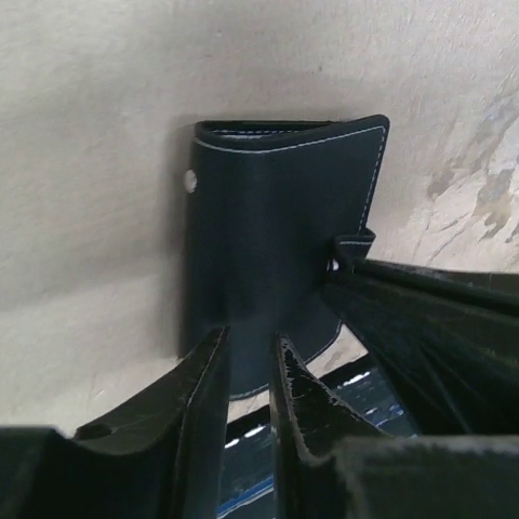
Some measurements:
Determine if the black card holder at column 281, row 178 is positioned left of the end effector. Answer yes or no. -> no
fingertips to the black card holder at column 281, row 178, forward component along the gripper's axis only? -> approximately 3.5 centimeters
